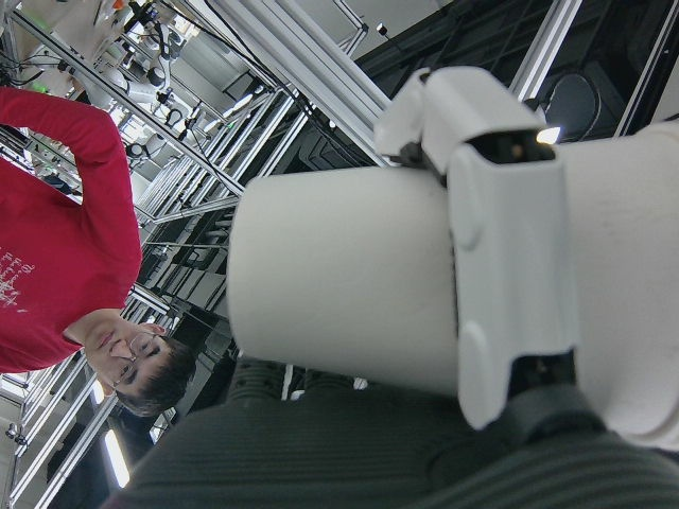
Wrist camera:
(1) When you look at this picture and think about how far things are from the camera, which would you say is nearer, the spot at (92, 147) or the white cup @ (341, 281)?
1: the spot at (92, 147)
2: the white cup @ (341, 281)
Solution: 2
(2) Give the depth of the spot at (119, 322) relative to the camera.
1: 77.0 cm
2: 111.3 cm
Solution: 2
(3) Tell me the distance between the camera and the spot at (338, 316).
1: 10.6 cm
2: 15.6 cm
Solution: 1
